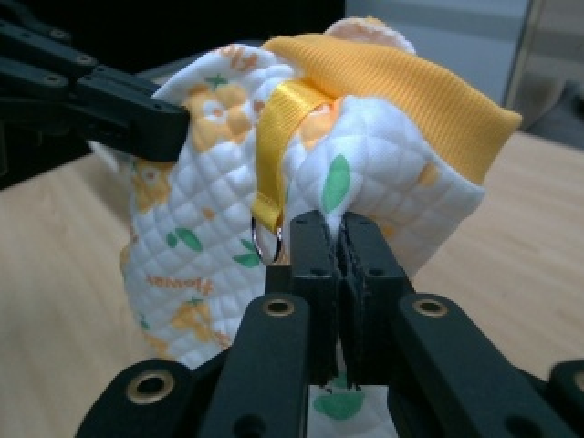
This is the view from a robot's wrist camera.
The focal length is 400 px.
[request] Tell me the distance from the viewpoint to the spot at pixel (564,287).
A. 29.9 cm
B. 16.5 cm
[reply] A. 29.9 cm
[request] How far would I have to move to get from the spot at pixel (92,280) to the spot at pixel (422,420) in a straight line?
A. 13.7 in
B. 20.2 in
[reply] A. 13.7 in
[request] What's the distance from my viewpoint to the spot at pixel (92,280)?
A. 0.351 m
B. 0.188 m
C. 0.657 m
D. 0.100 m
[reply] A. 0.351 m
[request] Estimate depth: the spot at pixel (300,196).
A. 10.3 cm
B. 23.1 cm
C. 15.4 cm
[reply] A. 10.3 cm
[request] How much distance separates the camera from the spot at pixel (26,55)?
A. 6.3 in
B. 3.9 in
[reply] A. 6.3 in
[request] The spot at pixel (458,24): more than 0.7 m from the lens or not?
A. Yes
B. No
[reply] A. Yes
